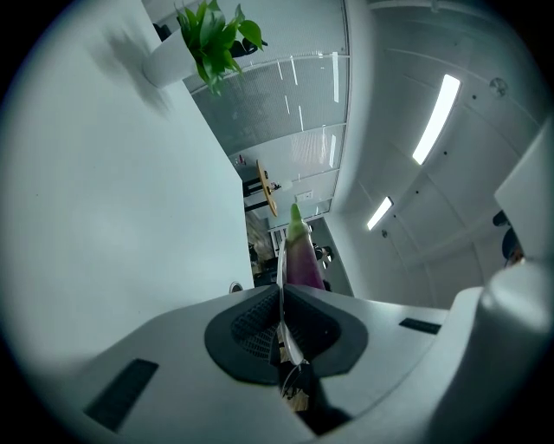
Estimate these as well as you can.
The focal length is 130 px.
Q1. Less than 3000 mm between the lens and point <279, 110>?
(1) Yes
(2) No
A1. (1)

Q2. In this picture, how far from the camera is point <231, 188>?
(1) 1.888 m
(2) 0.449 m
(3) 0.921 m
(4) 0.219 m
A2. (2)

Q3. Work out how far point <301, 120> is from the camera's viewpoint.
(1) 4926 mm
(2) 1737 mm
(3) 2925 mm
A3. (2)

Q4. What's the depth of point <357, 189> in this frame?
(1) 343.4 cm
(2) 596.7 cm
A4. (1)

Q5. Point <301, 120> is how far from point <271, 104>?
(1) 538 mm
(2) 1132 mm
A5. (1)

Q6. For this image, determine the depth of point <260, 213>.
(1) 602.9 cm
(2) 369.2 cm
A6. (2)

